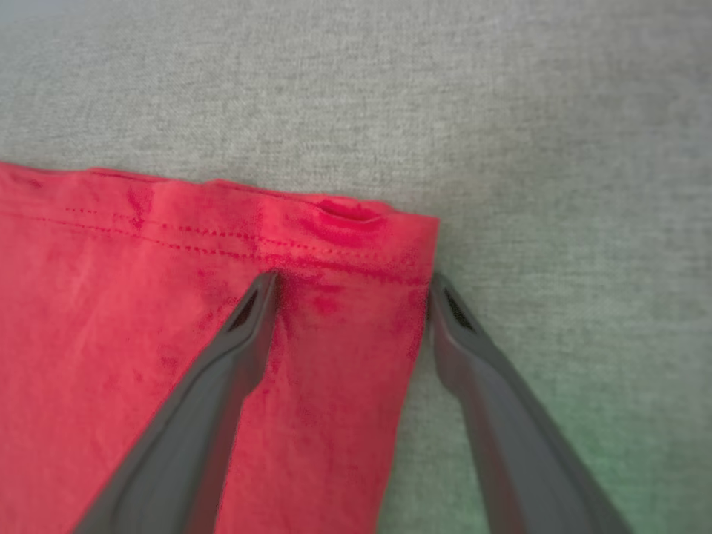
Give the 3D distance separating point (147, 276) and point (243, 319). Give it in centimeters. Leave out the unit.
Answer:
4.4
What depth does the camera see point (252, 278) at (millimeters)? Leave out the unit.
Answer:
102
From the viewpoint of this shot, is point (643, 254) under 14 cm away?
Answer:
Yes
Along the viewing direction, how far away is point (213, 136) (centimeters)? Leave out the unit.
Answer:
11.6
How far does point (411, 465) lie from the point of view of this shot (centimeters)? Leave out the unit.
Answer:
8.8
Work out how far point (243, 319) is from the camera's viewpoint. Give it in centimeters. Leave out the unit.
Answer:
8.6
